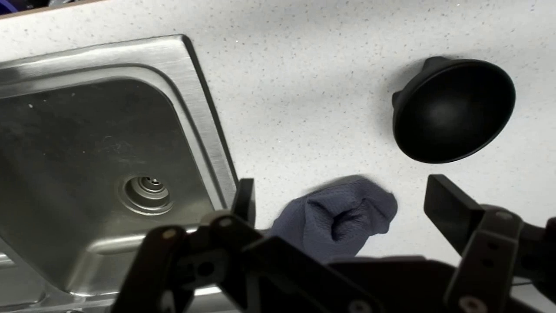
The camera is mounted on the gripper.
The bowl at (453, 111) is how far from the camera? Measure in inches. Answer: Estimated at 14.3 in.
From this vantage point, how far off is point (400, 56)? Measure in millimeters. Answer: Estimated at 354 mm.
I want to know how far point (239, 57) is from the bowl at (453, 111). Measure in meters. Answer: It comes to 0.250 m.
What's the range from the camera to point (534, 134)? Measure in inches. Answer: About 16.7 in from the camera.
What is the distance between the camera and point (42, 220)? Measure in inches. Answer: Point (42, 220) sits about 23.6 in away.
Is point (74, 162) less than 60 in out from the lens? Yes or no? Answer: Yes
